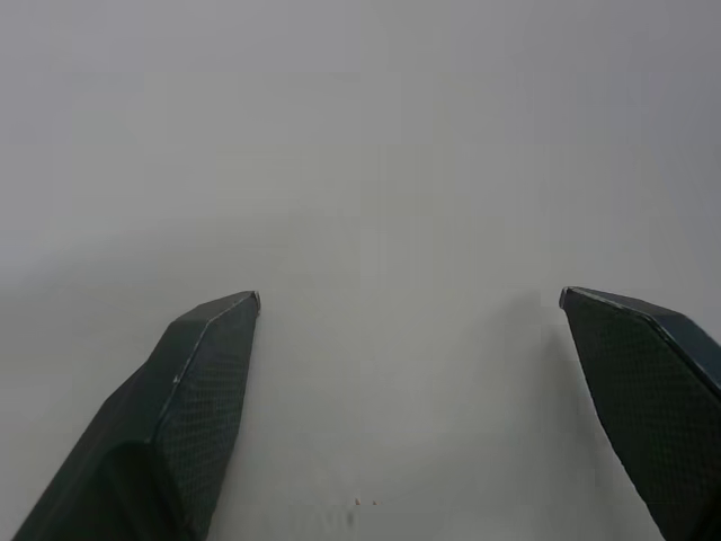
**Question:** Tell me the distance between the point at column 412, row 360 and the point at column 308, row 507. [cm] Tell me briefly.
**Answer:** approx 3.7 cm

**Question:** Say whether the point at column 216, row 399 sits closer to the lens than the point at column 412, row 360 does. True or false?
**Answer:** true

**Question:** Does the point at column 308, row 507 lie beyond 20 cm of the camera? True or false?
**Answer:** false

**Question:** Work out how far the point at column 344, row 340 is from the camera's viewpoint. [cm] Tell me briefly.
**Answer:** About 10.2 cm.

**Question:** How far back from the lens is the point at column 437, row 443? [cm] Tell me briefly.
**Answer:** The point at column 437, row 443 sits about 9.2 cm away.

